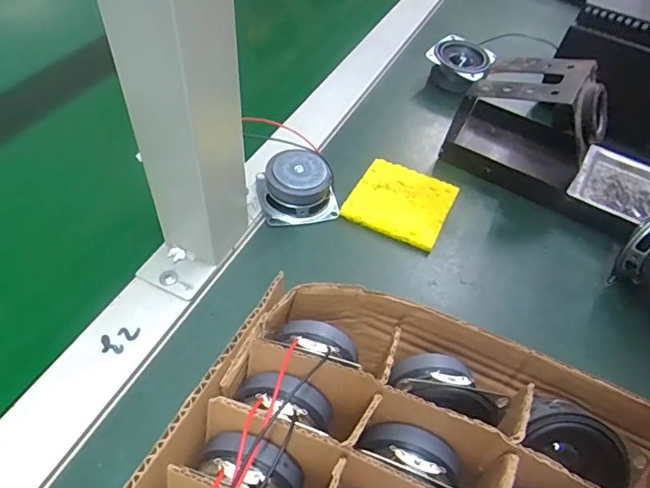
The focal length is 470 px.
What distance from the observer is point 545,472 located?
7.14 inches

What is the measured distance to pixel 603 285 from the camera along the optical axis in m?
0.307

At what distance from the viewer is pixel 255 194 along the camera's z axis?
0.328 metres

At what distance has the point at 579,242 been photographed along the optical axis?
0.331 metres

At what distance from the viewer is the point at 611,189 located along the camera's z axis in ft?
1.158

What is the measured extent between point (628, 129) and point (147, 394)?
1.362 feet

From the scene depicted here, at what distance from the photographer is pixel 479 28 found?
679 millimetres

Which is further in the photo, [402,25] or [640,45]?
[402,25]

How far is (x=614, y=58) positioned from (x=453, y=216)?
0.634 feet

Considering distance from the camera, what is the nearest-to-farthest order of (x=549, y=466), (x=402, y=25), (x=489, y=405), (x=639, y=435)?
1. (x=549, y=466)
2. (x=489, y=405)
3. (x=639, y=435)
4. (x=402, y=25)

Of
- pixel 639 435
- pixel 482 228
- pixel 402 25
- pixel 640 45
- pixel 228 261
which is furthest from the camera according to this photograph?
pixel 402 25

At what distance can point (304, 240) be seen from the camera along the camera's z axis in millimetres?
309

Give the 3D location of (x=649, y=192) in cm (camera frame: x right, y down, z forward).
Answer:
(23.3, -3.7, 35.2)

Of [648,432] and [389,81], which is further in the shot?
[389,81]

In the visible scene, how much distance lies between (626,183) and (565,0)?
1.069 feet

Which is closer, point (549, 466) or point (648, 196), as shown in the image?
point (549, 466)

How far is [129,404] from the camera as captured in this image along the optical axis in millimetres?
228

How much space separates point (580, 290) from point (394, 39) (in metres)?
0.315

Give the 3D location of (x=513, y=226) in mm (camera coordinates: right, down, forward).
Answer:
(131, -12, 334)

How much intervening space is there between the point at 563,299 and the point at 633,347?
4.5 centimetres

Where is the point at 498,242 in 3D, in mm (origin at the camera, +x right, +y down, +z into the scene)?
(116, -1, 322)

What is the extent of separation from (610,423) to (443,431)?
0.092 metres

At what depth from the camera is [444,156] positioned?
36.8 centimetres
